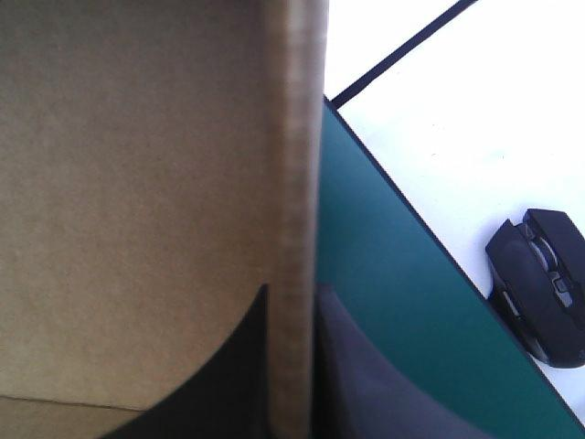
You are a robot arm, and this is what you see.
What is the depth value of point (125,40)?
5.8 in.
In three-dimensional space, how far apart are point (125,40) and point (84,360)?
4.9 in.
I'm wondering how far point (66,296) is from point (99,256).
0.9 in.
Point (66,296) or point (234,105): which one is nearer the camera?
Point (234,105).
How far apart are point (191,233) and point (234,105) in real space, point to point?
1.9 in.
